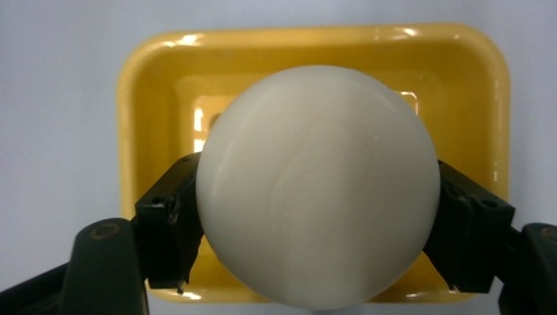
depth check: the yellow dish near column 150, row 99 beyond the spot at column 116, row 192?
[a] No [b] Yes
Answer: a
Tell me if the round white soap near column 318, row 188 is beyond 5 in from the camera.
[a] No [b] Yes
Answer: a
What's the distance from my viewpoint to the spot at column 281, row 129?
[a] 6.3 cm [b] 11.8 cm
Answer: a
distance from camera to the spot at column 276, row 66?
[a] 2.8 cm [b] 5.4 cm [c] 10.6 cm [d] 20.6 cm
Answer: c
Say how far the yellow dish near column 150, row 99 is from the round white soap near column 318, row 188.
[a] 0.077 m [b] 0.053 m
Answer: a
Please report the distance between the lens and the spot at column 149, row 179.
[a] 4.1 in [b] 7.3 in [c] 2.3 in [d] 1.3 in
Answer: a
